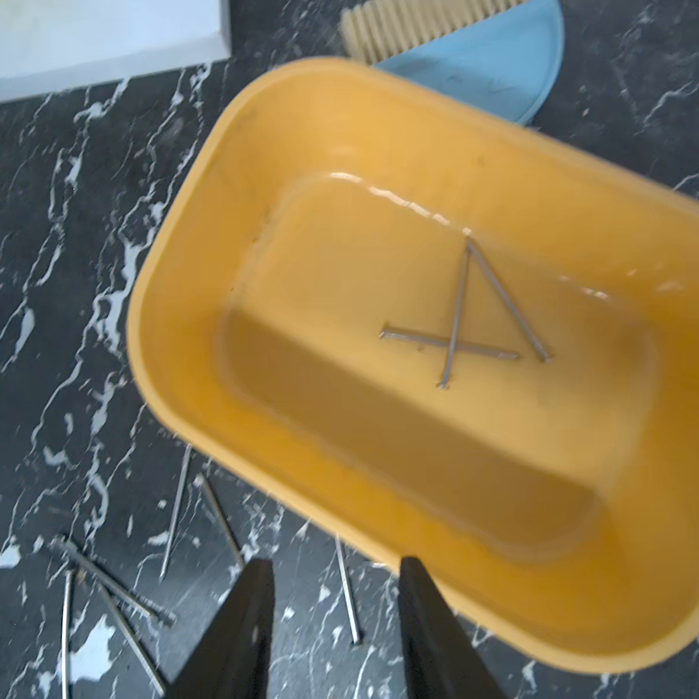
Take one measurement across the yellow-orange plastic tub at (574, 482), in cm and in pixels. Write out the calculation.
Actual size ≈ 16.8 cm
Edges: (373, 557), (570, 147)
Apparent size = √((570 − 373)² + (557 − 147)²) = 455 px
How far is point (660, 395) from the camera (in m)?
0.19
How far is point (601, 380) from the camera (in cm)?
20.1
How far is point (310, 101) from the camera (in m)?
0.18
